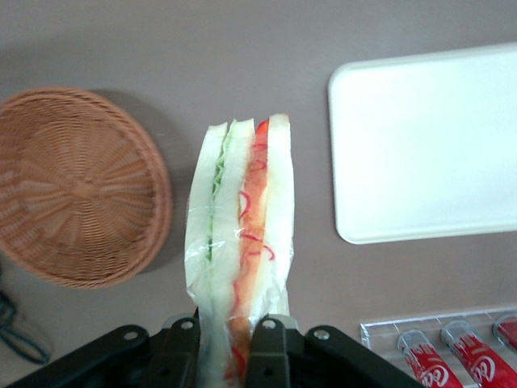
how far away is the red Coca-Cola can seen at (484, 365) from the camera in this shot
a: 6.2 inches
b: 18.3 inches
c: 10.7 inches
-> b
